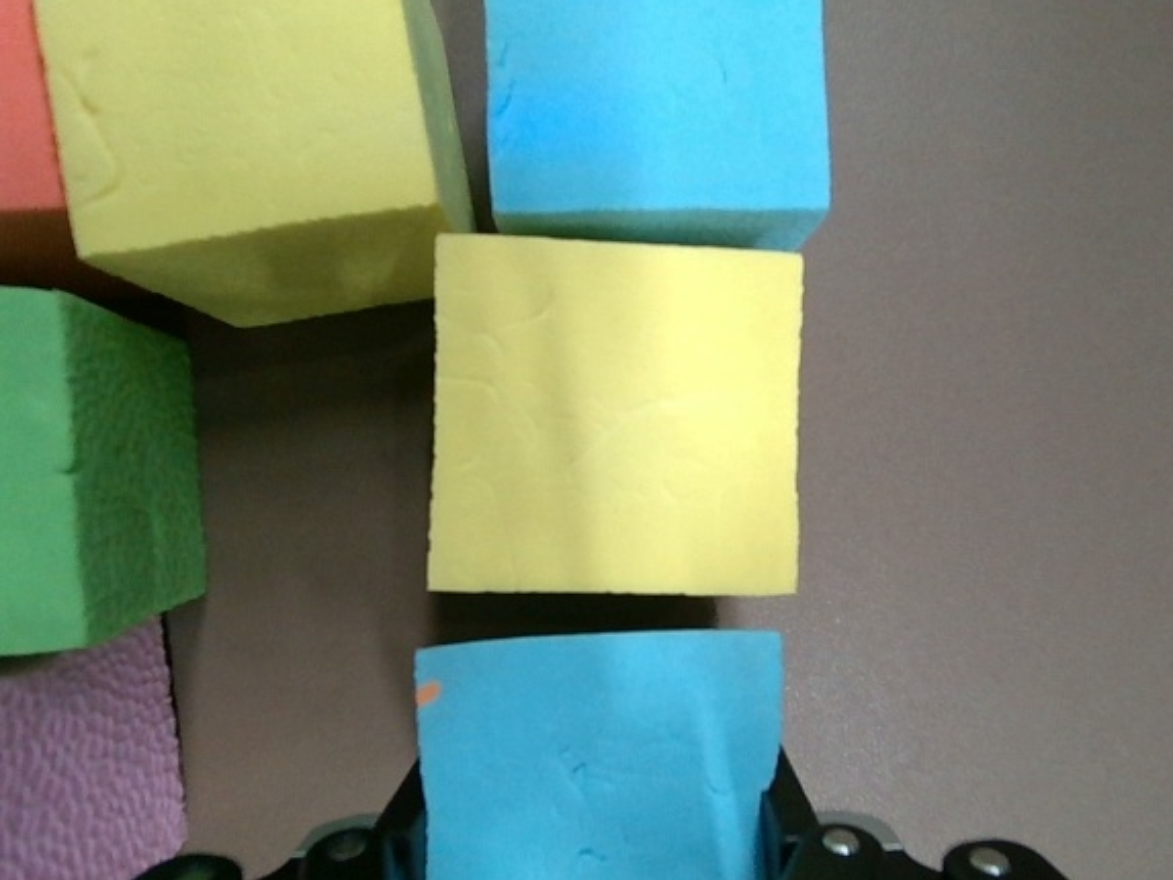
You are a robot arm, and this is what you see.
If the camera image were flipped horizontally, on which side of the yellow block near <617, 379> would the pink block near <93, 811> appear, right or left?
Answer: right
Which way could the pink block near <93, 811> slide in the image and risk hitting the light blue block near <598, 768>, right or left?
Answer: right
